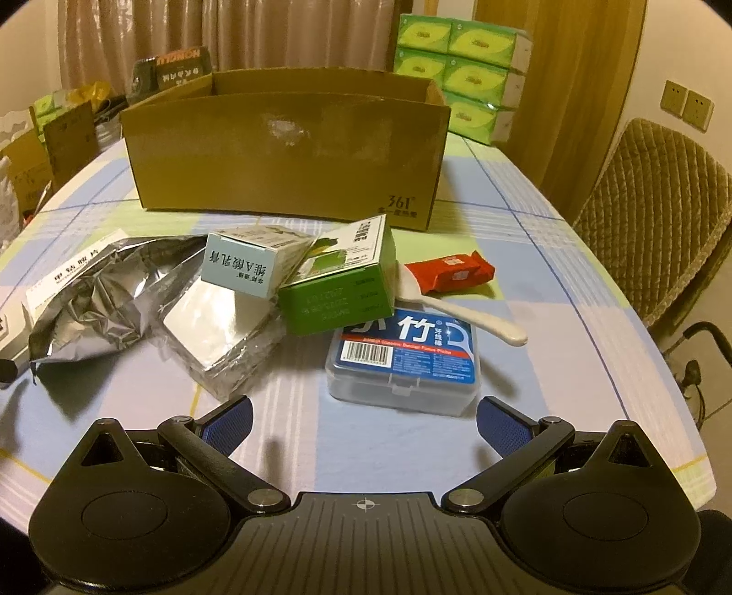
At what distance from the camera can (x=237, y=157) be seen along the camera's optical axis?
0.28 meters

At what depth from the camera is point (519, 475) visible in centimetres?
6.3

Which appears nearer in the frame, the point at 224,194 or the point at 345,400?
the point at 345,400

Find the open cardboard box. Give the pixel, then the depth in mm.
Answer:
(284,147), 270 mm

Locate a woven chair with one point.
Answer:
(659,220)

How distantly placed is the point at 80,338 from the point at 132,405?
0.05 metres

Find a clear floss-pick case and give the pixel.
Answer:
(403,362)

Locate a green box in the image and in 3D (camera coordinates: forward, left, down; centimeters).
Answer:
(343, 284), at (16.5, 1.1, -1.5)

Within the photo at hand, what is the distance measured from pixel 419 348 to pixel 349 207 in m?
0.18

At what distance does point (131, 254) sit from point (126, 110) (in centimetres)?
20.5

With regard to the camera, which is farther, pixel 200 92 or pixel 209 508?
pixel 200 92

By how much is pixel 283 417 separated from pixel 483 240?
25.8cm

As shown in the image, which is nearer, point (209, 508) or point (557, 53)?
point (209, 508)

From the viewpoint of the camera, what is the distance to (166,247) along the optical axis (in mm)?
196

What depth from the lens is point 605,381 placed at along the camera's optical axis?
8.33 inches

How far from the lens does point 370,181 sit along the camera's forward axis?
0.952ft

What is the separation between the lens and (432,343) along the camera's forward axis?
0.18m

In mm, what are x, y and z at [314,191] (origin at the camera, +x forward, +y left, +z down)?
(302, 48, -117)

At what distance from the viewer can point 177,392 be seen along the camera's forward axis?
0.592 feet

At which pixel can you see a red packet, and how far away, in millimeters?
(451, 275), 250 millimeters

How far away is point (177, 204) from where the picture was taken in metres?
0.32

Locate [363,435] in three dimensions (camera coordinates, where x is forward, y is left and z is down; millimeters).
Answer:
(176, 1, 64)

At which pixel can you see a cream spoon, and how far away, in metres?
(458,311), 0.199 metres
